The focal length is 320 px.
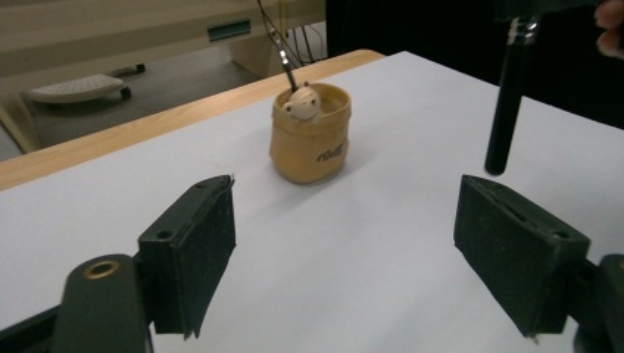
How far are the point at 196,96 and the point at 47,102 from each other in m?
0.698

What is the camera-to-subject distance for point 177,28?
1319 mm

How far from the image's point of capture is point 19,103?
4.667 ft

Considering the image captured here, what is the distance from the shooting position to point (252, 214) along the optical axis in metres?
0.301

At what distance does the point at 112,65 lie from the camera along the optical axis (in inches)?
49.24

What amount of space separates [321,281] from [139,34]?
1372 millimetres

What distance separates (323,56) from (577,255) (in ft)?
6.496

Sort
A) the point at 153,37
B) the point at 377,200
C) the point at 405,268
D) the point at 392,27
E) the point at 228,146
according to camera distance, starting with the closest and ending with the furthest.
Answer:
the point at 405,268 → the point at 377,200 → the point at 228,146 → the point at 392,27 → the point at 153,37

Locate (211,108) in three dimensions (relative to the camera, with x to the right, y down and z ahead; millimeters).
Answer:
(-153, -103, 488)

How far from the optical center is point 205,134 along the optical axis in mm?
400

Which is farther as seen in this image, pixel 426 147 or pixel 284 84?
pixel 284 84

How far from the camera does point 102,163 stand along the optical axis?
1.160 feet

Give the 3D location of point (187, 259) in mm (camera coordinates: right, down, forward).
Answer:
(-26, 18, 67)

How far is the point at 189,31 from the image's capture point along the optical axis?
1352mm

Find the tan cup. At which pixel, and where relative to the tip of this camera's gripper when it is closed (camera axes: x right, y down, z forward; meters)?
(311,134), offset (-0.010, -0.044, 0.180)

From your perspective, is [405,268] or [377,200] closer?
[405,268]

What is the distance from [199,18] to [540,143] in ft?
4.493

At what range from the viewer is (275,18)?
1498 millimetres
